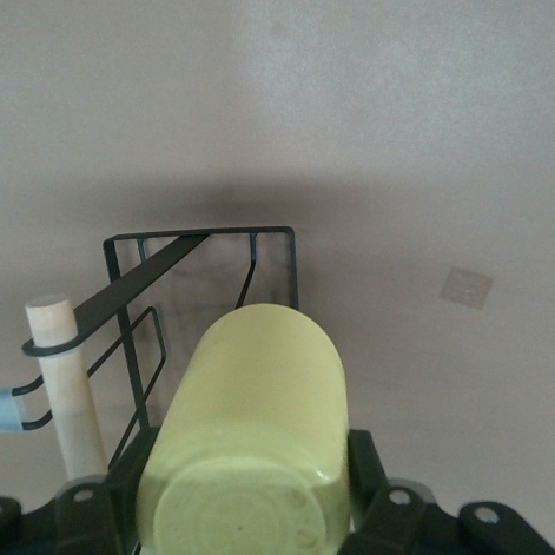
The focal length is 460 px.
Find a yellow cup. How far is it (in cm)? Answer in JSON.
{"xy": [244, 483], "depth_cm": 11.9}
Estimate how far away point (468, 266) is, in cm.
30.0
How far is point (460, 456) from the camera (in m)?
0.35
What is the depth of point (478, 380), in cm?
32.5
